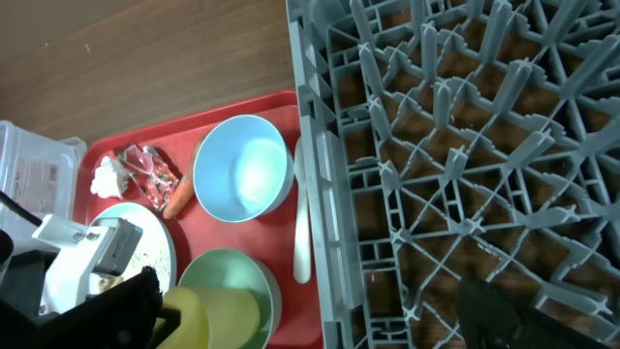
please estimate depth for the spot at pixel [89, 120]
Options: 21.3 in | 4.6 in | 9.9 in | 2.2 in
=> 21.3 in
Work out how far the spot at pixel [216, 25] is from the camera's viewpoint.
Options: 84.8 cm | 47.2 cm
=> 47.2 cm
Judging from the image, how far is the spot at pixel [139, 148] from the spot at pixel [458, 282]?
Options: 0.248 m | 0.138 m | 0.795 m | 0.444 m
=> 0.444 m
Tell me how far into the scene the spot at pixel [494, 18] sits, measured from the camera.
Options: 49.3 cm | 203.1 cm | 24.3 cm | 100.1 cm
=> 24.3 cm
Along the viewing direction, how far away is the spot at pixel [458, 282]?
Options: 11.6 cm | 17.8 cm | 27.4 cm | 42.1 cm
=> 27.4 cm
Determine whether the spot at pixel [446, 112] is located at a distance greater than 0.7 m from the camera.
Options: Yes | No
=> No
